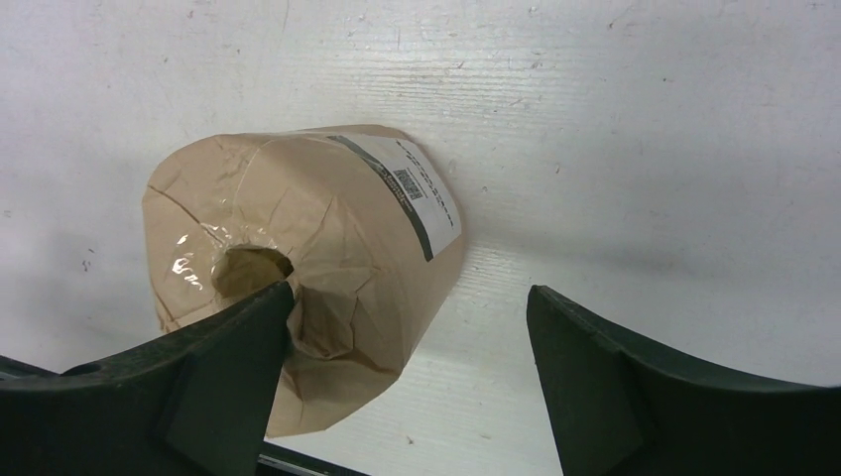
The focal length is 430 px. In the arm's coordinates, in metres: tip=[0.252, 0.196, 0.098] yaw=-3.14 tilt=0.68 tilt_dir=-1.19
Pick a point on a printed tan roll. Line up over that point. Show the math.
Printed tan roll: pixel (319, 208)
Going straight down, the gripper lands at: (412, 286)
Gap right in the picture ≈ -0.026 m
Gap up in the picture ≈ 0.029 m
Picture right, in the arm's axes = (cos(yaw), sin(yaw)) = (cos(-3.14), sin(-3.14)) = (-1.000, -0.002)
Picture up, in the arm's axes = (-sin(yaw), cos(yaw)) = (0.002, -1.000)
Move = gap right · picture right + gap up · picture up = -0.026 · (-1.000, -0.002) + 0.029 · (0.002, -1.000) = (0.026, -0.029) m
Goal = tip + move = (0.252, 0.196) + (0.026, -0.029) = (0.278, 0.167) m
Length of the move = √(0.026² + (-0.029)²) = 0.039 m
Already lined up (within 0.02 m)? 0.039 ≥ 0.02, so no
